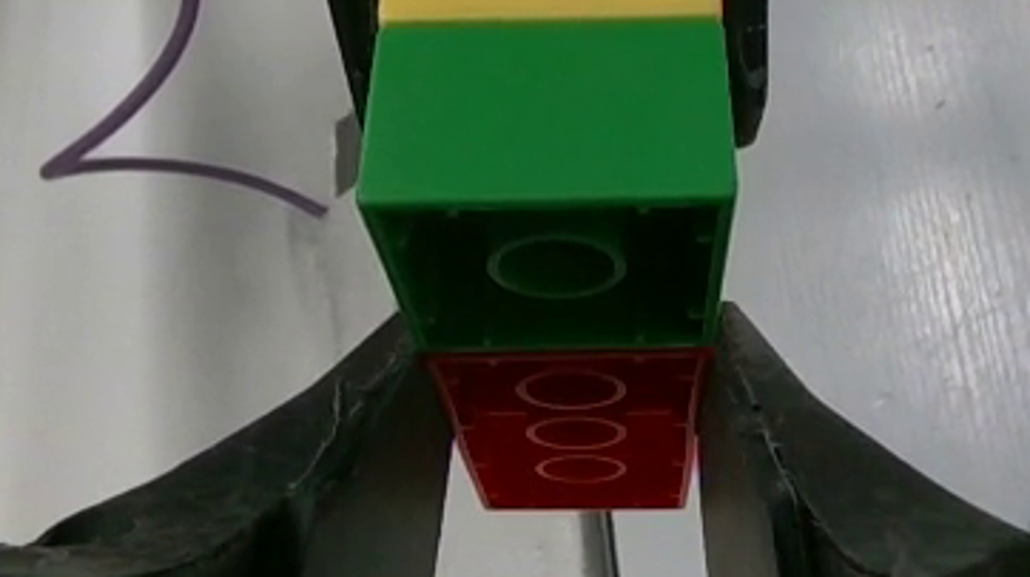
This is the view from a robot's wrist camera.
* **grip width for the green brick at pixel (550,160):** 3.1 cm
